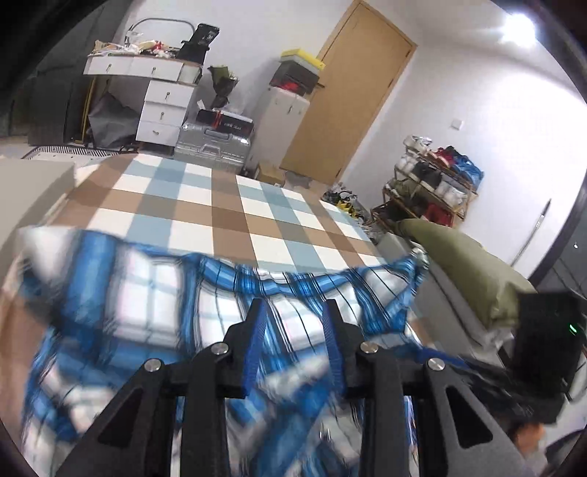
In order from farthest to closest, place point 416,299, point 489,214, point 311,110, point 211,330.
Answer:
point 311,110, point 489,214, point 416,299, point 211,330

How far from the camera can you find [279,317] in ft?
0.814

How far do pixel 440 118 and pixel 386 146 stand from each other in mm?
658

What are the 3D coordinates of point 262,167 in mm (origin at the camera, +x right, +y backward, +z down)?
(-218, -1436, -543)

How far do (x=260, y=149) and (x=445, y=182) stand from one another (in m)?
1.250

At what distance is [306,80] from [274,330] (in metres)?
1.671

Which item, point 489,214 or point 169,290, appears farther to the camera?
point 489,214

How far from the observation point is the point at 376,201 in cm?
201.2

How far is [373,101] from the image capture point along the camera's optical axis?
189.5cm

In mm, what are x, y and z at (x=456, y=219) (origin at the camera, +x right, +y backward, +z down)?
(1010, -1158, -187)

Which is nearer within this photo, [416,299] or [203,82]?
[416,299]

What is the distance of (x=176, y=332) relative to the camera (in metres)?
0.176

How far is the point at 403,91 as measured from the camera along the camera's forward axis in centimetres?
176.6

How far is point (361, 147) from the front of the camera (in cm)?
223.6

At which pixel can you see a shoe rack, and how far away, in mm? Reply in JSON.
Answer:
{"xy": [433, 187], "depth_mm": 1242}

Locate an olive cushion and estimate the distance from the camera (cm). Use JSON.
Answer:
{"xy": [466, 272], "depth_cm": 34.5}

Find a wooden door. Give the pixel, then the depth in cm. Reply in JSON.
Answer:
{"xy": [349, 106], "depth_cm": 188.1}

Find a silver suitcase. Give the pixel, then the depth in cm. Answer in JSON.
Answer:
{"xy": [213, 143], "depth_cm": 115.6}

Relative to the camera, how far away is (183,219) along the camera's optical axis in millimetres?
327

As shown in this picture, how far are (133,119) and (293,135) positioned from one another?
1182mm

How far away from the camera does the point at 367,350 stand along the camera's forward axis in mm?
77
